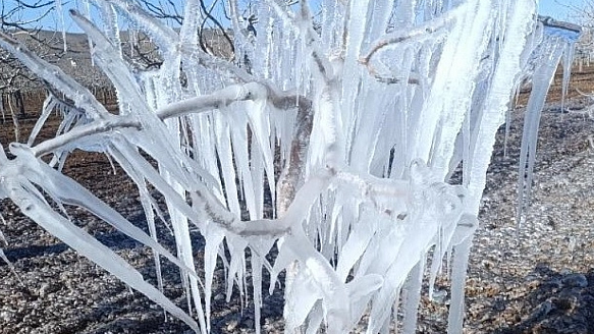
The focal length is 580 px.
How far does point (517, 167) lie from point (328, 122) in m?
10.8

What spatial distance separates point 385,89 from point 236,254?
721 millimetres

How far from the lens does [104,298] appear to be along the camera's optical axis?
17.8 ft

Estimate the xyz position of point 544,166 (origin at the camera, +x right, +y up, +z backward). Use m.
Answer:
(4.99, 0.01, -11.81)

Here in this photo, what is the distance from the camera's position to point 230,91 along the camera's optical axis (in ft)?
5.83

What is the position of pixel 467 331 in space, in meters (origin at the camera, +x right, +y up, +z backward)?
(1.34, -1.30, -4.61)

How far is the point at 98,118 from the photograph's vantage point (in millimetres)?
1629

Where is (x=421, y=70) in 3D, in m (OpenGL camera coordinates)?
(0.42, 0.33, -1.97)

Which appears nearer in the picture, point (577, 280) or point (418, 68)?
point (418, 68)

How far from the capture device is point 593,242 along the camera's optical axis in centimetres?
689

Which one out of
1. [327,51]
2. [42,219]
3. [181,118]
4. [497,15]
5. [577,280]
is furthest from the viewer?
[577,280]

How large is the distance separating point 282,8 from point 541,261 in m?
5.26

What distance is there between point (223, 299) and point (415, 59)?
12.5ft

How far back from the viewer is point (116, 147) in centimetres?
164

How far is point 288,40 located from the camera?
214cm

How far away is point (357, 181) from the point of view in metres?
1.59

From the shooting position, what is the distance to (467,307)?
5130mm

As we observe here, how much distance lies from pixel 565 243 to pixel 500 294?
2057 millimetres

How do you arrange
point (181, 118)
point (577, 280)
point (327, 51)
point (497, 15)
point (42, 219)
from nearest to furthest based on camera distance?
1. point (42, 219)
2. point (497, 15)
3. point (327, 51)
4. point (181, 118)
5. point (577, 280)

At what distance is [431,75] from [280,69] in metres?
0.57

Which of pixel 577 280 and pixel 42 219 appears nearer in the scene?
pixel 42 219

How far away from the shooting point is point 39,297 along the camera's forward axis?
18.0 ft

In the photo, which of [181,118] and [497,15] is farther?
[181,118]
